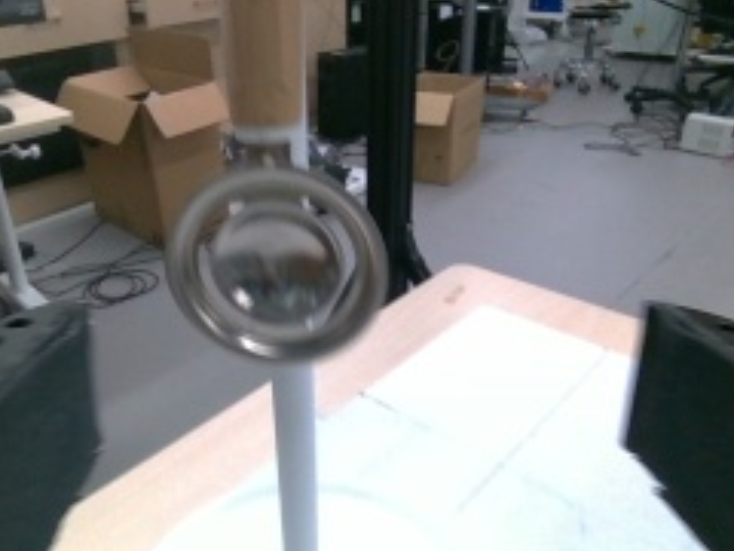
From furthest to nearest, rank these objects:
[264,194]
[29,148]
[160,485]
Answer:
1. [29,148]
2. [160,485]
3. [264,194]

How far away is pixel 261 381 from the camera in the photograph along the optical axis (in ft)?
5.326

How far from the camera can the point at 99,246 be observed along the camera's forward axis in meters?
2.328

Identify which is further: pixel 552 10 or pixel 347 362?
pixel 552 10

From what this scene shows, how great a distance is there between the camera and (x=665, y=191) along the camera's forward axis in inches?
107.55

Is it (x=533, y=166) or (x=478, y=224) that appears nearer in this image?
(x=478, y=224)

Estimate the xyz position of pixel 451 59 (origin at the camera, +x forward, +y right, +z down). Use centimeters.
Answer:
(417.7, 49.8, -131.0)

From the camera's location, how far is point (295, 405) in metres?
0.295

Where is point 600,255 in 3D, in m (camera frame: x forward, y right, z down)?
(2.240, 0.748, -0.061)

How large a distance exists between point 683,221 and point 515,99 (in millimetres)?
1727

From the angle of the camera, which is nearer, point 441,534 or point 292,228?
point 292,228

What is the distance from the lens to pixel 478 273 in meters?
0.776

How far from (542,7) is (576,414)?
5380 mm

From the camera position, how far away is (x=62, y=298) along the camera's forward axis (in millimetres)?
1988

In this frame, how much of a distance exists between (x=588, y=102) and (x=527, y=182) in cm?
136.3

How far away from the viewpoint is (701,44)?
12.929 ft

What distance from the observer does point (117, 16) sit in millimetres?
2571

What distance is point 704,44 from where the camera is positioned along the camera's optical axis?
393.2cm

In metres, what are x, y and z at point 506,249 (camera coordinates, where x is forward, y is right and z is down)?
(2.295, 0.458, -0.084)

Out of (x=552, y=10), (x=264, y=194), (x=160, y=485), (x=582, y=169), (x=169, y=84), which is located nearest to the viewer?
(x=264, y=194)

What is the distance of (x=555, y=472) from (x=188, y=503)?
0.871 feet

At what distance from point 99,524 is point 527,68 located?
4502 mm

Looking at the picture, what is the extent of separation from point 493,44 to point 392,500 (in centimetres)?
423.7
